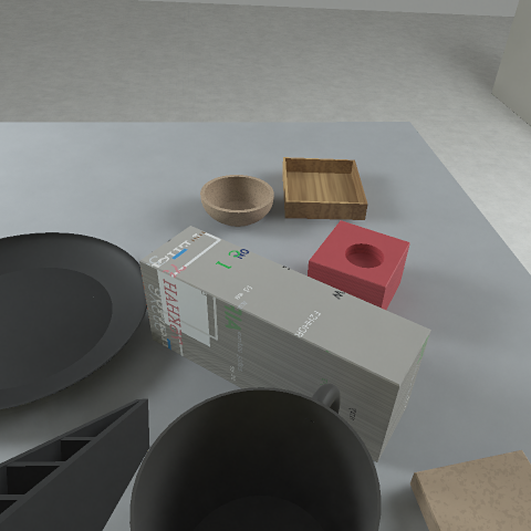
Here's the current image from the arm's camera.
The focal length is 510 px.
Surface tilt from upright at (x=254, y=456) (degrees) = 5
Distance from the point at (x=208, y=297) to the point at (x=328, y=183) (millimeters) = 291
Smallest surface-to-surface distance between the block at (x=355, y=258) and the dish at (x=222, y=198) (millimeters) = 80
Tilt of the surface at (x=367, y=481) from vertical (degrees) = 1
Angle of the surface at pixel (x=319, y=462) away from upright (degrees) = 4
